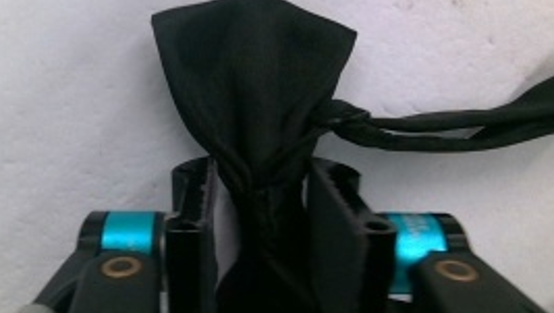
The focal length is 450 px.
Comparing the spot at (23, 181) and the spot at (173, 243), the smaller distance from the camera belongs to the spot at (173, 243).
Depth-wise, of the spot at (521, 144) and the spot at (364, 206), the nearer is the spot at (364, 206).
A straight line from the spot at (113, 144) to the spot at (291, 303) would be 5.8 centimetres long.
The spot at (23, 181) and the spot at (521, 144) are 12.5 centimetres apart.
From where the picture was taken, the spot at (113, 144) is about 10.8 centimetres away.
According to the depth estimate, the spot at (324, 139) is 10.2 centimetres from the camera.
